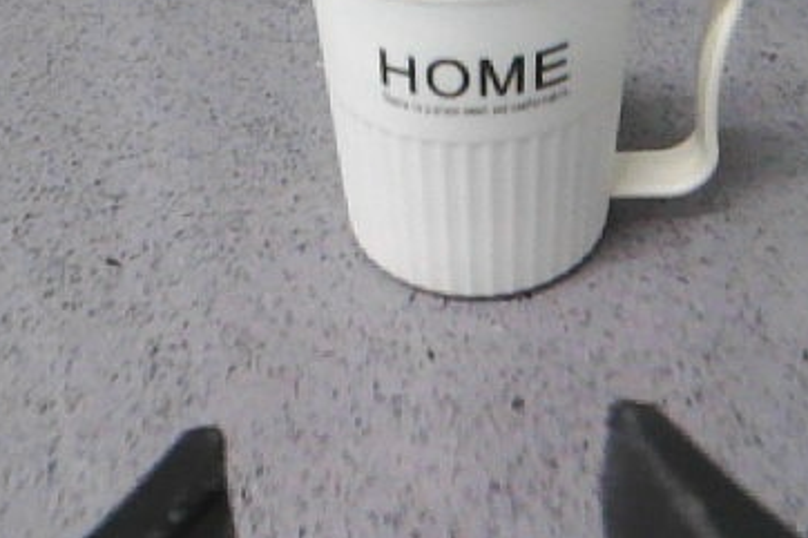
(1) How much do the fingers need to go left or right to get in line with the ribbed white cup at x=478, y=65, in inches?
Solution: right 0.6 in
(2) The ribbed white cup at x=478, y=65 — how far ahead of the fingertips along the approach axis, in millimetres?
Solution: 147 mm
